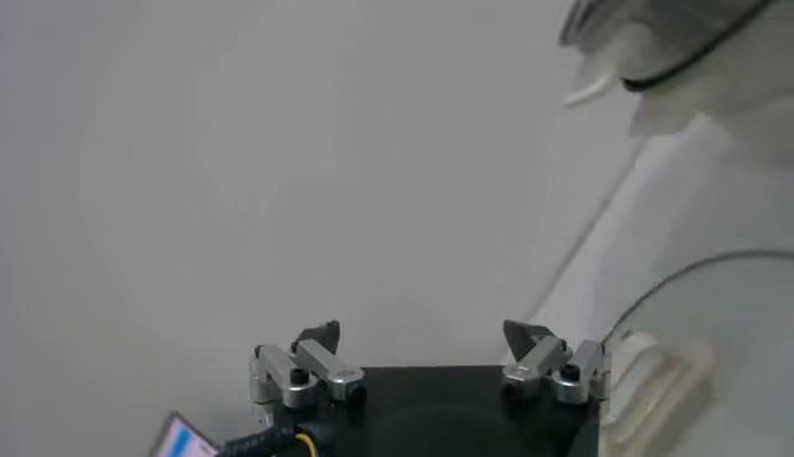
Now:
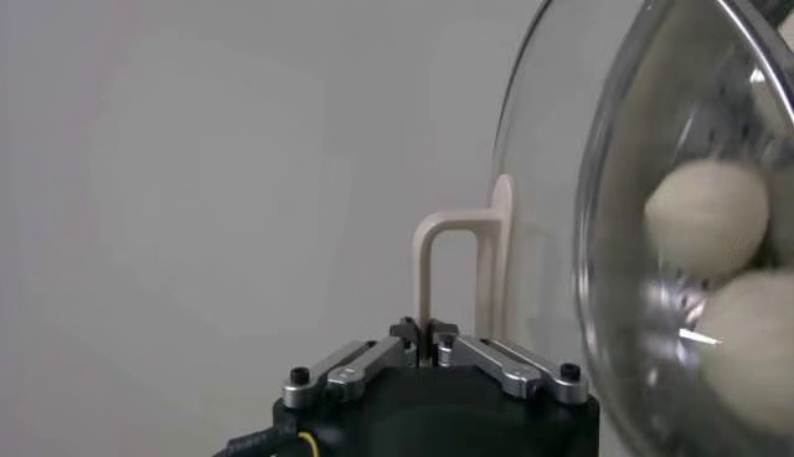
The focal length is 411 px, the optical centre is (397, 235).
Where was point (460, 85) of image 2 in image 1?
out of view
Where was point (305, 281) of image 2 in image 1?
[333, 35]
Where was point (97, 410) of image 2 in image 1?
[114, 88]
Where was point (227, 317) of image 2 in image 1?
[255, 44]
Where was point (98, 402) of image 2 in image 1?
[117, 81]
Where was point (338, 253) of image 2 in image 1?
[369, 19]
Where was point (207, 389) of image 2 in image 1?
[215, 101]
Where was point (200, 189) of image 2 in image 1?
out of view
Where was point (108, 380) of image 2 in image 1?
[133, 65]
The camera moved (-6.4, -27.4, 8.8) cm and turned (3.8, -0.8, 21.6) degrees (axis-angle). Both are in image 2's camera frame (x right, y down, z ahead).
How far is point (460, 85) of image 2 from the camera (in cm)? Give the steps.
Same point in image 1: out of view, so can't triangulate
Estimated depth ≈ 50.9 cm
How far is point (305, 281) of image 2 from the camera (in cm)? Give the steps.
Same point in image 1: (333, 35)
Lens distortion: small
Without the rotation = (333, 35) rotated by (-3.8, 0.8, -21.6) degrees = (278, 103)
Shift in y = 103 − 281 = -178 px
Pixels from centre = 103 − 235 = -132 px
Depth = (focal length × move down − pixels from centre × move ahead) / shift = (411 × (-27.4) − (-132) × 8.8) / (-178) = (-11261.4 − (-1161.6)) / (-178) = -10099.8 / (-178) = 56.7 cm
